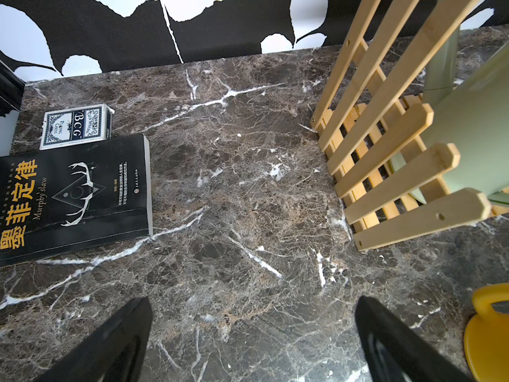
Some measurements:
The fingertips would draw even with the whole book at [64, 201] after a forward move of 7 inches.
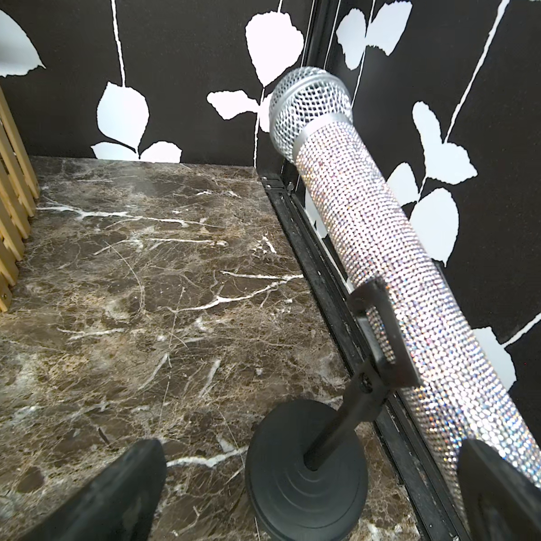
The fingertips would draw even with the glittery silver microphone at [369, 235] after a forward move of 3 inches.
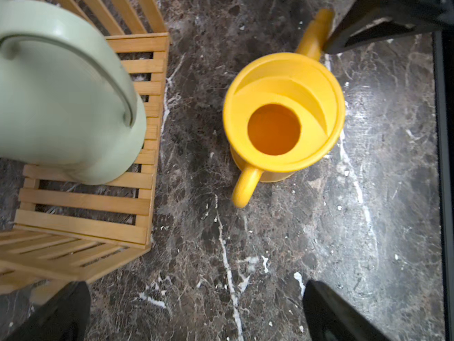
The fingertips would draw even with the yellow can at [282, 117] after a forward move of 5 inches.
